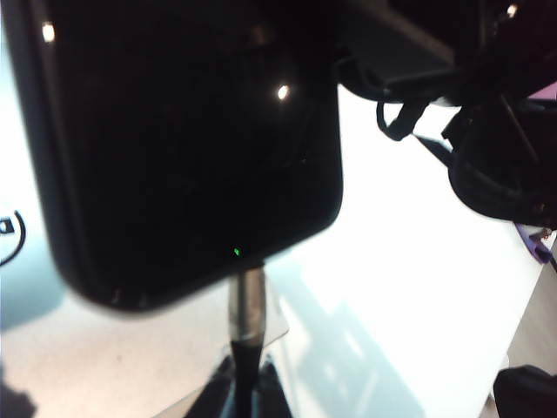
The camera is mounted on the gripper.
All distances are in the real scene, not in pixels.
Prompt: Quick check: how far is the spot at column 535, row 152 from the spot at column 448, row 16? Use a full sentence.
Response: Taking depth into account, the spot at column 535, row 152 and the spot at column 448, row 16 are 10.8 centimeters apart.

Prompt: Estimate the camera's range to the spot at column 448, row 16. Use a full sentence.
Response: From where the picture was taken, the spot at column 448, row 16 is about 11.5 centimeters away.

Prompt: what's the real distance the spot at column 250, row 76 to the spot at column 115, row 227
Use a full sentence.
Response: Going straight from the spot at column 250, row 76 to the spot at column 115, row 227 covers 4.4 centimeters.

